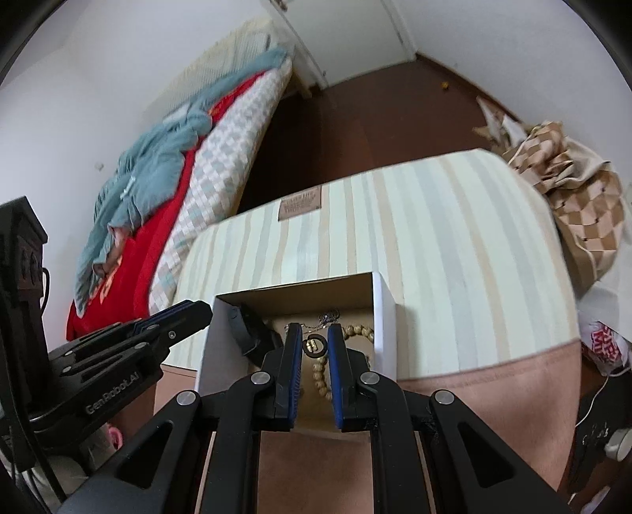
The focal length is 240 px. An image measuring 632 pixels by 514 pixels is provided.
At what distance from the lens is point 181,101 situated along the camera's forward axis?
5.451 ft

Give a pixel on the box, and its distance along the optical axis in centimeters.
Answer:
(213,348), 23.5 centimeters

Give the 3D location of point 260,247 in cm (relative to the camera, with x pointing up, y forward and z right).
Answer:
(3.2, 36.7, -8.3)

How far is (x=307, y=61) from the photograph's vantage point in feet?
5.06

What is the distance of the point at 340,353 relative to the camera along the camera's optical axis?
9.0 centimetres

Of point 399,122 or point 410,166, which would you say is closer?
point 410,166

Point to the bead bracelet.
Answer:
(358, 330)

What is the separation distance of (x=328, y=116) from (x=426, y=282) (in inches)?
63.61

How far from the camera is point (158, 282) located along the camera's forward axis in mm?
429

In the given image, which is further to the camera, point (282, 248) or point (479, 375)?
point (282, 248)

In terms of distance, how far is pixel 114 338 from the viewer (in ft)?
0.42

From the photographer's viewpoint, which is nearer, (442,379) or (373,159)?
(442,379)

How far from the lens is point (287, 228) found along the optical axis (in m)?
0.36

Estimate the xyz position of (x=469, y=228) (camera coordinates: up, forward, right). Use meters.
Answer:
(0.043, 0.222, 0.167)

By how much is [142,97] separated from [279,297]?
276.1 cm

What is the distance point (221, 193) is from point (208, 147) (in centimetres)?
27.2

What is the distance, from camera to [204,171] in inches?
24.11

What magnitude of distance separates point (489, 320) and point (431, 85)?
1.70 m

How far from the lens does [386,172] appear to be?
0.31 metres
